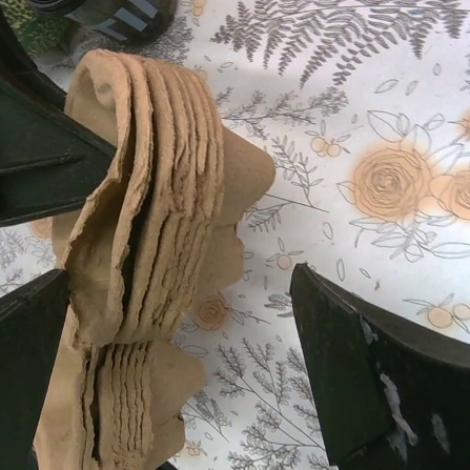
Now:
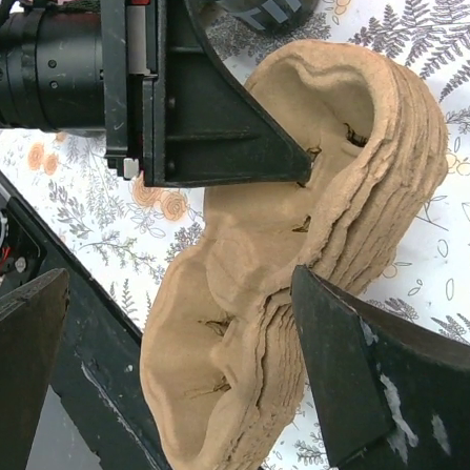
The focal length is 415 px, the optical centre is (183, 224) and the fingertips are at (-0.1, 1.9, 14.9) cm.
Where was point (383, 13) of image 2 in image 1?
[237, 10]
